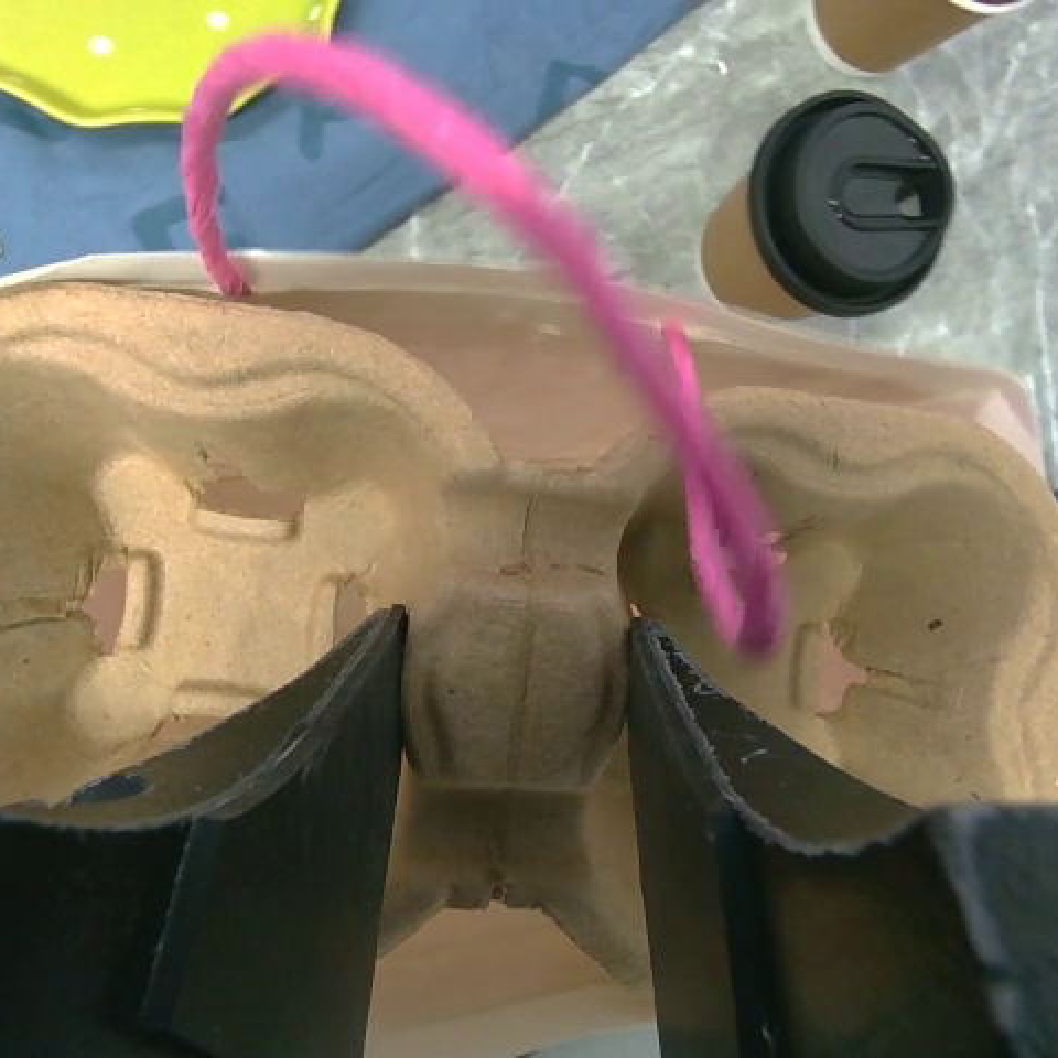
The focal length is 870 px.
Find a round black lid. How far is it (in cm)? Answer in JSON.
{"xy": [851, 181], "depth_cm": 33.8}
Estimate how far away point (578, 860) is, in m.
0.141
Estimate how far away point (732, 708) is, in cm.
10.1
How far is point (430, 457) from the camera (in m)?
0.134
